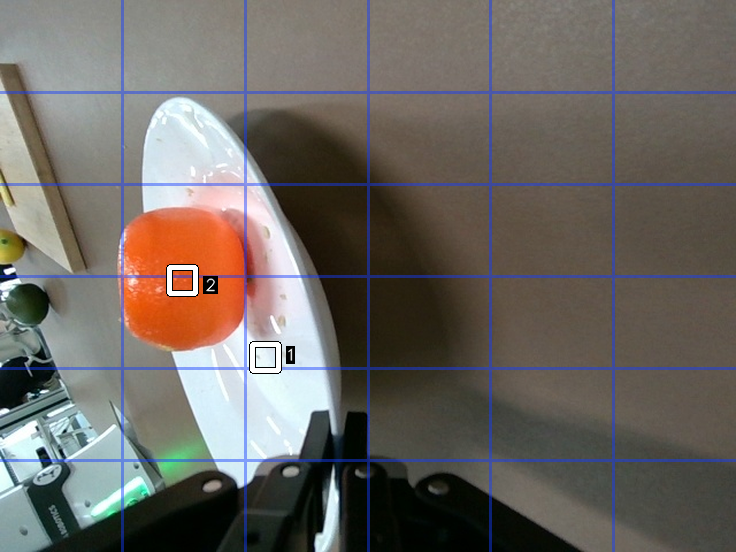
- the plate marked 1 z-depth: 0.24 m.
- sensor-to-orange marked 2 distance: 0.20 m.
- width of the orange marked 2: 0.06 m.
